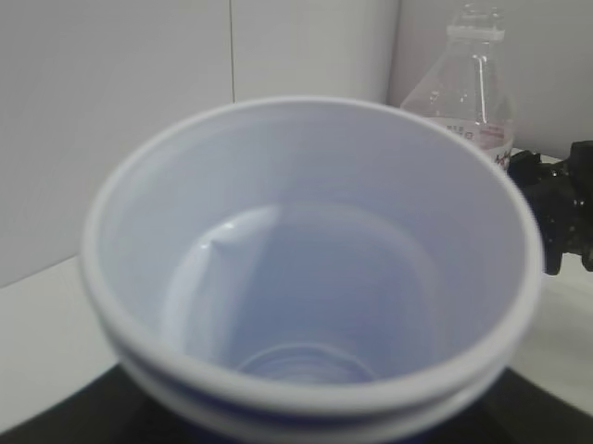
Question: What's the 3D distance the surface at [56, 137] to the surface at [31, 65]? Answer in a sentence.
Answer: The segment joining the surface at [56, 137] and the surface at [31, 65] has a length of 5.7 cm.

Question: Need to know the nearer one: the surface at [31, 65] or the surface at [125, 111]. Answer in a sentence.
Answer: When the surface at [31, 65] and the surface at [125, 111] are compared by distance to the camera, the closer is the surface at [31, 65].

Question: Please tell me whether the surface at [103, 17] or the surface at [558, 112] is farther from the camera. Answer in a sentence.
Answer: Of the surface at [103, 17] and the surface at [558, 112], the more remote from the camera is the surface at [558, 112].

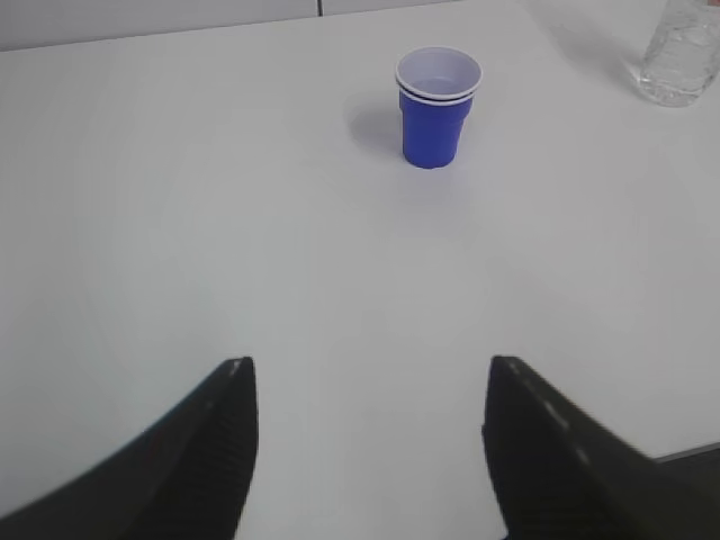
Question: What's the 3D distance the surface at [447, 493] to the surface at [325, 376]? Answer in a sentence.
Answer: The segment joining the surface at [447, 493] and the surface at [325, 376] has a length of 10.6 cm.

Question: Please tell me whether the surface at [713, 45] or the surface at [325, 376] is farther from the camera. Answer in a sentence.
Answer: Of the surface at [713, 45] and the surface at [325, 376], the more remote from the camera is the surface at [713, 45].

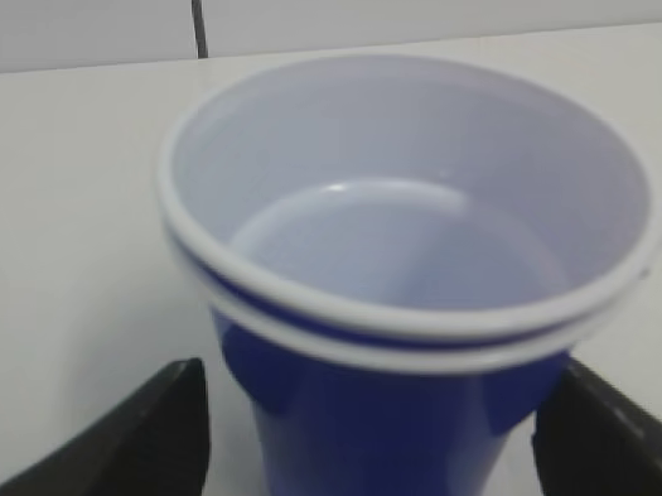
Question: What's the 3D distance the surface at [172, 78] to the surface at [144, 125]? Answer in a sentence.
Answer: The segment joining the surface at [172, 78] and the surface at [144, 125] has a length of 4.4 cm.

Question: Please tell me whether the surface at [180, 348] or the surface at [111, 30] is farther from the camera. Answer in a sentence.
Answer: Of the surface at [180, 348] and the surface at [111, 30], the more remote from the camera is the surface at [111, 30].

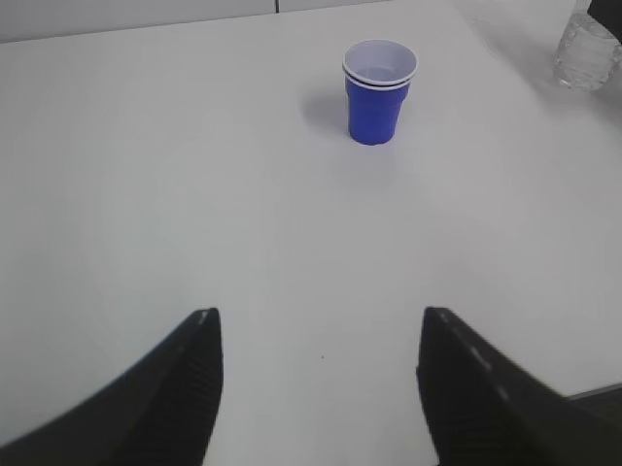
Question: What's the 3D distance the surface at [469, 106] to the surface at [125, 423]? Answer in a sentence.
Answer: The segment joining the surface at [469, 106] and the surface at [125, 423] has a length of 53.7 cm.

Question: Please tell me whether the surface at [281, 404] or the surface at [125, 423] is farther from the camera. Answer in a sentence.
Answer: Of the surface at [281, 404] and the surface at [125, 423], the more remote from the camera is the surface at [281, 404].

